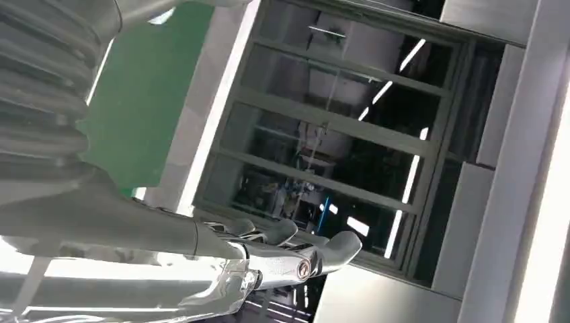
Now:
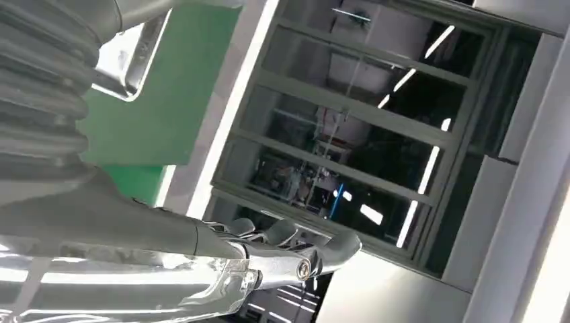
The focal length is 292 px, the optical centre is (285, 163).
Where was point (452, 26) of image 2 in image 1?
[423, 40]
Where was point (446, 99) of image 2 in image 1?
[423, 110]
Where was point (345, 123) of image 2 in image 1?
[326, 137]
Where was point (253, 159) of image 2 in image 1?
[236, 177]
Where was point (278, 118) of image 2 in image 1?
[260, 134]
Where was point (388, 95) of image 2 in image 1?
[367, 108]
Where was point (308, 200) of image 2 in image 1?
[294, 216]
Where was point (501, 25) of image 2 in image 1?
[468, 37]
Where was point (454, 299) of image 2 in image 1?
[444, 308]
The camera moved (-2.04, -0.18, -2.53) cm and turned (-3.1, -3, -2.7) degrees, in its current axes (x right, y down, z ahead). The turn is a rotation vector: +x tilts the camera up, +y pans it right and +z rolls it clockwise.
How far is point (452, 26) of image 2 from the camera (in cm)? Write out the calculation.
Same point in image 1: (423, 40)
Lens distortion: small
Without the rotation = (423, 40) rotated by (3.1, 3, 2.7) degrees = (452, 25)
Shift in y = 25 - 26 = -1 px, too small to triangulate
Estimated depth: about 322.6 cm
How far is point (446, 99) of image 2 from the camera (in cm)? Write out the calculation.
Same point in image 1: (423, 110)
Lens distortion: small
Without the rotation = (423, 110) rotated by (3.1, 3, 2.7) degrees = (447, 99)
Shift in x = 447 - 446 = 1 px, too small to triangulate
Estimated depth: about 316.8 cm
